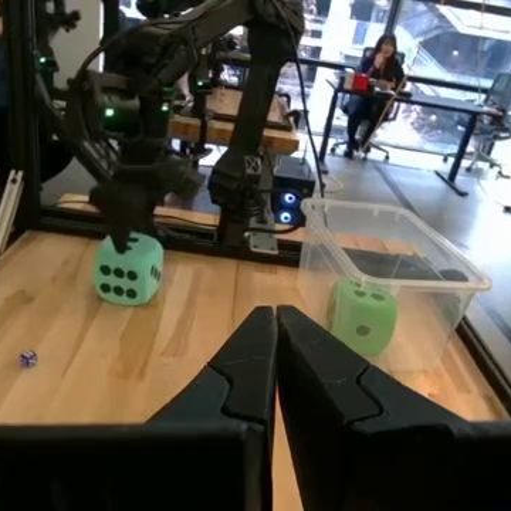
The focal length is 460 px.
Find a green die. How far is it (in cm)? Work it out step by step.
Position in the image: (361, 305)
Endpoints: (328, 310), (394, 328)
Apparent size = sqrt((394 - 328)^2 + (328 - 310)^2) = 68 px
Real size ≈ 8.1 cm
Distance = focal length * real size / apparent size = 460 * 8.1 / 68 = 54.8 cm
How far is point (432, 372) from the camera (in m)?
0.615
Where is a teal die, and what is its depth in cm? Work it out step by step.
Position in the image: (127, 271)
Endpoints: (94, 268), (162, 268)
Apparent size = 162 - 94 = 68 px
Real size ≈ 9.4 cm
Distance = focal length * real size / apparent size = 460 * 9.4 / 68 = 63.6 cm
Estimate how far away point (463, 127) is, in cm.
450.0
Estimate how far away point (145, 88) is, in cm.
53.0
